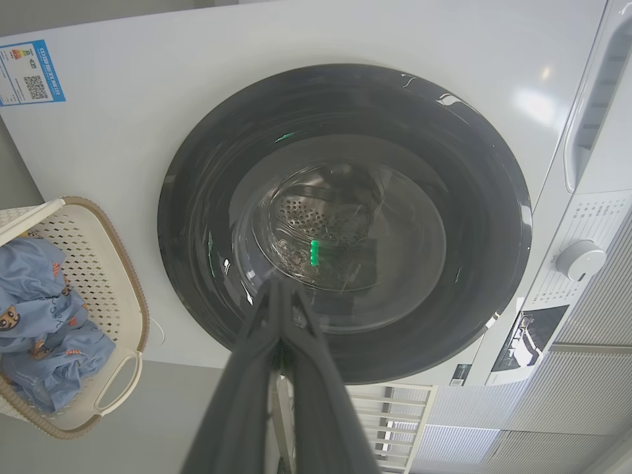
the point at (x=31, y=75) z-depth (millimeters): 332
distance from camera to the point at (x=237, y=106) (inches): 12.6
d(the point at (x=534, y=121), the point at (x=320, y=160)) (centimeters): 22.5
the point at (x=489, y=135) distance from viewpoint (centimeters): 32.4
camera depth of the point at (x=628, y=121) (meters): 0.341
